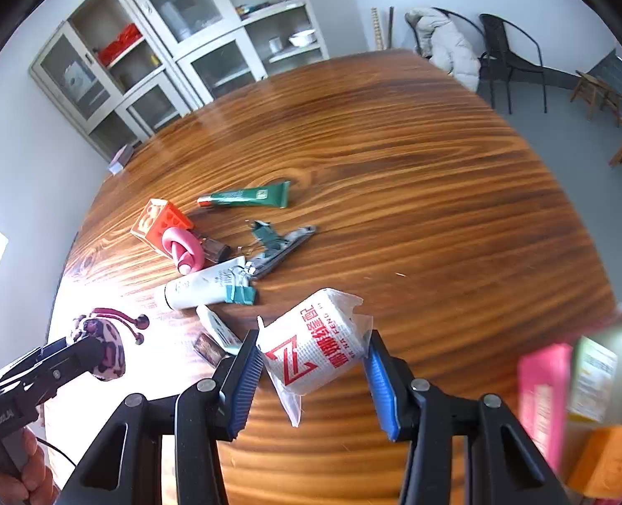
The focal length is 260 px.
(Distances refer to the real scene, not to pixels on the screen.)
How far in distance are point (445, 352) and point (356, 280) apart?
0.091 meters

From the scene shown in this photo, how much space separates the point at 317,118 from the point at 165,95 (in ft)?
5.207

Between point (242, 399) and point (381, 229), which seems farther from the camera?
point (381, 229)

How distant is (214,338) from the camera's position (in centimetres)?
19.5

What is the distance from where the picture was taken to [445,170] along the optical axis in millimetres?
235

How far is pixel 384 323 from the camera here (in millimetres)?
180

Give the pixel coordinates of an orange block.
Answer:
[608,457]

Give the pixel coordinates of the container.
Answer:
(588,403)

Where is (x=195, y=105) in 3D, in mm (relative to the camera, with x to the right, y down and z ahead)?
(-709, -927, 1284)

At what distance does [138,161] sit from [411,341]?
0.725 meters

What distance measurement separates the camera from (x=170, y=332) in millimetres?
232

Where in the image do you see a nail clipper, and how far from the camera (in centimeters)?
[284,249], 22.9 centimeters

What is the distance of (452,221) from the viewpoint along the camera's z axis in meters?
0.204

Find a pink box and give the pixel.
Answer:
(542, 398)

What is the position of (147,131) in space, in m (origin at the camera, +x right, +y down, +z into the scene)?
(-1.095, -0.840, 1.323)

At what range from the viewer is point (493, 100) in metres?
1.205

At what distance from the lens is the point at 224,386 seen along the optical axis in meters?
0.074

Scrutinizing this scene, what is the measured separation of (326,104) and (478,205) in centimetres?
28.5

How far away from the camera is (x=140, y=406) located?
5.7 cm

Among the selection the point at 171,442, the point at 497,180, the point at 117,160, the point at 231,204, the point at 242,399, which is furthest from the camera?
the point at 117,160

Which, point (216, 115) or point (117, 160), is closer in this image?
point (216, 115)
